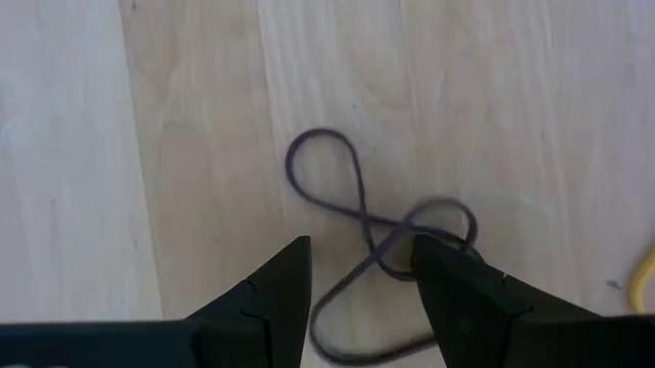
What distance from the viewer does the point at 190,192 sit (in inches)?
4.36

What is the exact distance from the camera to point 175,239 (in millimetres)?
112

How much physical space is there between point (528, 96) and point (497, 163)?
0.074ft

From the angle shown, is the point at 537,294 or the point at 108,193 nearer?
the point at 537,294

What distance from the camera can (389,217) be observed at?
10.7 centimetres

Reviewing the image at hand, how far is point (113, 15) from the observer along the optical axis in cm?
11.0

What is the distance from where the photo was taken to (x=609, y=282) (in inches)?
4.06

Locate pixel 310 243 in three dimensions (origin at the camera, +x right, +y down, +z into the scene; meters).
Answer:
(-0.006, 0.018, 0.106)

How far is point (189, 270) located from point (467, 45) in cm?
11.6

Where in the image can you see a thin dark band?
[363, 217]

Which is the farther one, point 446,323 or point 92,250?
point 92,250

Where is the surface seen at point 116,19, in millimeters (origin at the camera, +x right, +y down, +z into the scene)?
(-72, -56, 110)

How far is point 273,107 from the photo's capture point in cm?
10.8

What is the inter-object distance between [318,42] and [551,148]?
3.18 inches

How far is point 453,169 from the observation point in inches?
4.13

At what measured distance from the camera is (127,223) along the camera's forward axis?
11.2 cm

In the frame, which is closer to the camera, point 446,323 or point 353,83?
point 446,323

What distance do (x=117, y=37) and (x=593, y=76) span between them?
0.154 meters
